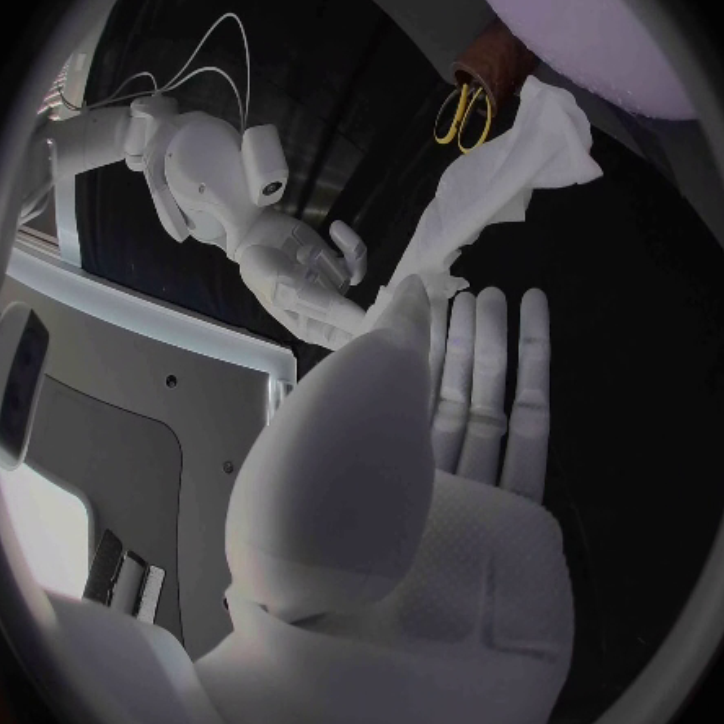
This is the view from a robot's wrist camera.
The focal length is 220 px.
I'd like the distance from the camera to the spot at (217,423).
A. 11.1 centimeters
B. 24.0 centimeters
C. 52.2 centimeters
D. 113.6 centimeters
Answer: D. 113.6 centimeters
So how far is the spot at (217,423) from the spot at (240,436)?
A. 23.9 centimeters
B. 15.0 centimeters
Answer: B. 15.0 centimeters
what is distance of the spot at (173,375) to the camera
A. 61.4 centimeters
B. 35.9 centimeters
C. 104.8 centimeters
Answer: C. 104.8 centimeters
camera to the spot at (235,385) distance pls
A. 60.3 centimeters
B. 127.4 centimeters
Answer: B. 127.4 centimeters
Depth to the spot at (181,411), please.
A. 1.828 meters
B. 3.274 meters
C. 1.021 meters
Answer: C. 1.021 meters
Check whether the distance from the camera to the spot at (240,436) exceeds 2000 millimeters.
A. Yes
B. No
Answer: B. No
